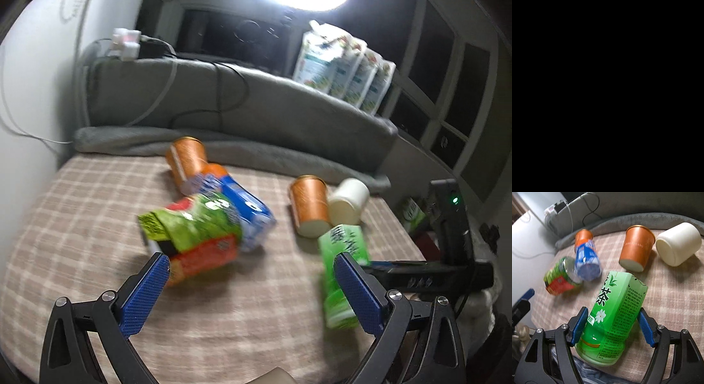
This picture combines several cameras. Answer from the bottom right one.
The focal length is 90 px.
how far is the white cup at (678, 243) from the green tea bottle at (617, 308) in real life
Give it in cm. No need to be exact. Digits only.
14

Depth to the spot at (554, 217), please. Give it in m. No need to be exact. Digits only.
0.31

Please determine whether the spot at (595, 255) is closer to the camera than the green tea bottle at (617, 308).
no

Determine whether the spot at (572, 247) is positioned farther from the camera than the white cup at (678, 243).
yes

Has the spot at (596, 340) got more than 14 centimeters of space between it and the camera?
no

